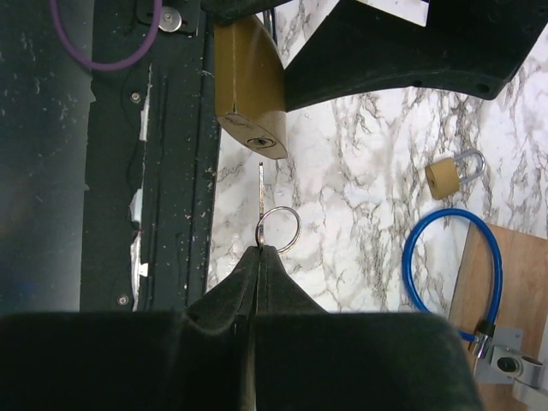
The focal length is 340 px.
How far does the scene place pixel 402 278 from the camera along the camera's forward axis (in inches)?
20.78

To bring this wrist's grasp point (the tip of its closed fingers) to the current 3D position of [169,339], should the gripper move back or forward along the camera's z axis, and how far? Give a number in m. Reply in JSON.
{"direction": "back", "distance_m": 0.117}

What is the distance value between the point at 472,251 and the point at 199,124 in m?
0.478

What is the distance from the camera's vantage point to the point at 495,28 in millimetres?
146

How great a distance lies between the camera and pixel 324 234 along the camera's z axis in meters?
0.481

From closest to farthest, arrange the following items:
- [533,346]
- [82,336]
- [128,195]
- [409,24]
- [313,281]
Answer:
[82,336] → [409,24] → [128,195] → [313,281] → [533,346]

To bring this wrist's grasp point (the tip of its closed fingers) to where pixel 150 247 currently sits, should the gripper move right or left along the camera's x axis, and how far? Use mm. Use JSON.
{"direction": "left", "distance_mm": 148}

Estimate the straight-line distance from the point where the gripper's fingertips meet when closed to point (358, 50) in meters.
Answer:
0.116

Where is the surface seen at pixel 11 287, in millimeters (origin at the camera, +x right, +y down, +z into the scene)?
(-292, 88, 367)

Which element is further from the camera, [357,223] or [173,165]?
[357,223]

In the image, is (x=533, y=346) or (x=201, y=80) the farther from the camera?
(x=533, y=346)

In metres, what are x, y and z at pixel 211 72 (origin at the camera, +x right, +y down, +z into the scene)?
(-0.083, -0.171, 0.425)

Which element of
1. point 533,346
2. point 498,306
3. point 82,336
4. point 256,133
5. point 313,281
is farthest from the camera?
point 533,346

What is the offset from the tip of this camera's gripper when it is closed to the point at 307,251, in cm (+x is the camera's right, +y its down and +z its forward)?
(5.0, 4.2, 32.6)

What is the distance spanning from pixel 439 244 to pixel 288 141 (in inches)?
12.00

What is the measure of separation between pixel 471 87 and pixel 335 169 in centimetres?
31.2

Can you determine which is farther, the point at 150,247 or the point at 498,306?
the point at 498,306

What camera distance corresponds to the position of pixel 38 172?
0.368 metres

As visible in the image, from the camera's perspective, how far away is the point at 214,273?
43.7 centimetres

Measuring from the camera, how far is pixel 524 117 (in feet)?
1.929

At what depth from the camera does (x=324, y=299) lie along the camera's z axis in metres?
0.488

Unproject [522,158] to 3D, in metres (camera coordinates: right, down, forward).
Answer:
(0.439, -0.086, 0.593)

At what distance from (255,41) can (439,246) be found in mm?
509

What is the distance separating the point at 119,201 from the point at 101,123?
0.301 ft

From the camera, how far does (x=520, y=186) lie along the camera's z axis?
595 millimetres

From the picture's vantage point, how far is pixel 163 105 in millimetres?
405

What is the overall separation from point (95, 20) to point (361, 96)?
35.0 cm
